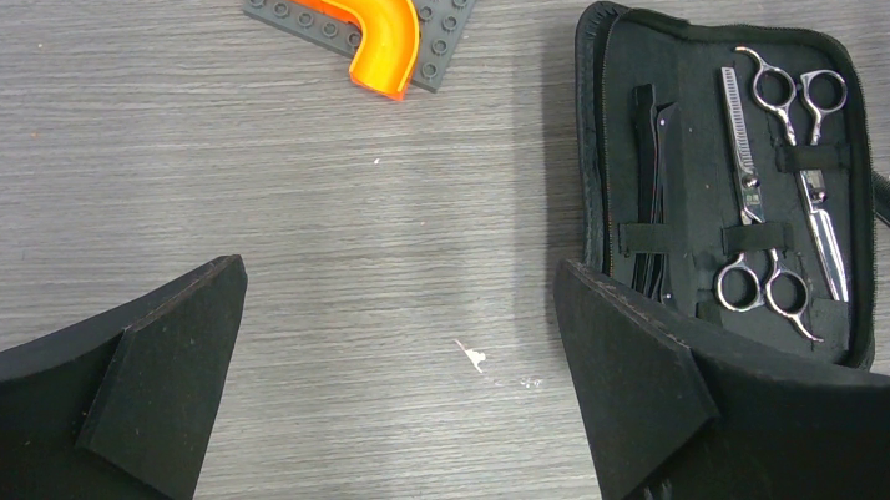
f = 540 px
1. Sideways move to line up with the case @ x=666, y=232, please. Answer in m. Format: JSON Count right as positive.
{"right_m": 0.141}
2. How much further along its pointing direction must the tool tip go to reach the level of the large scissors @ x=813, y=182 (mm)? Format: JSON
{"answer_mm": 127}
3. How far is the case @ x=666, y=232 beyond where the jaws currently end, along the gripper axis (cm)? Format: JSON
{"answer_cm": 8.9}
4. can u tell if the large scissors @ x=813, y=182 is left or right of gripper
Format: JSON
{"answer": "right"}
